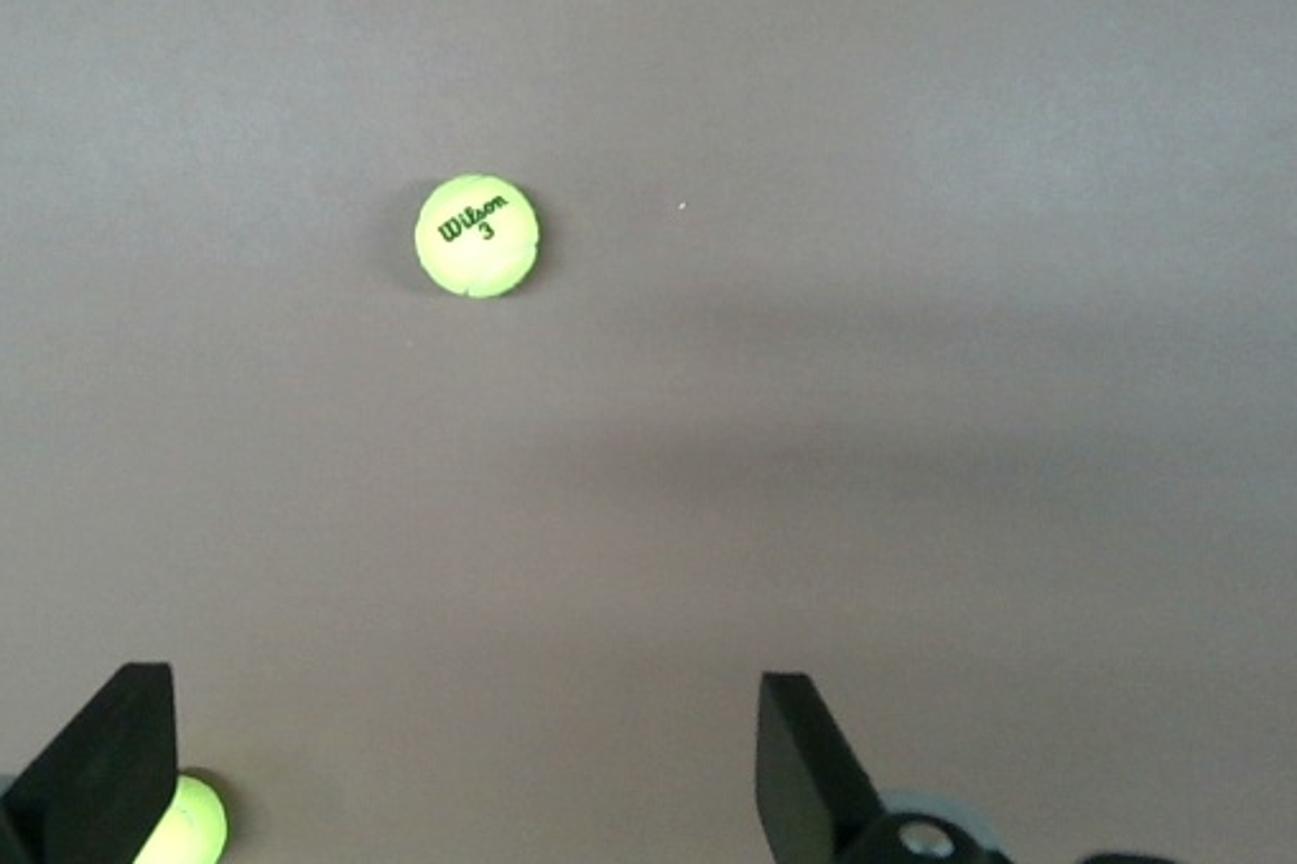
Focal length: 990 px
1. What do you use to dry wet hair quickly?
A hair dryer
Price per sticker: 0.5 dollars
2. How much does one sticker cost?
One sticker costs 0.5 dollars.
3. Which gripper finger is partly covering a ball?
The left gripper finger is partly covering a ball.
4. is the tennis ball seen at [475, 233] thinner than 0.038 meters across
nope
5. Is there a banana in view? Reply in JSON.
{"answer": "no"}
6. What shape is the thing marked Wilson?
It is round.
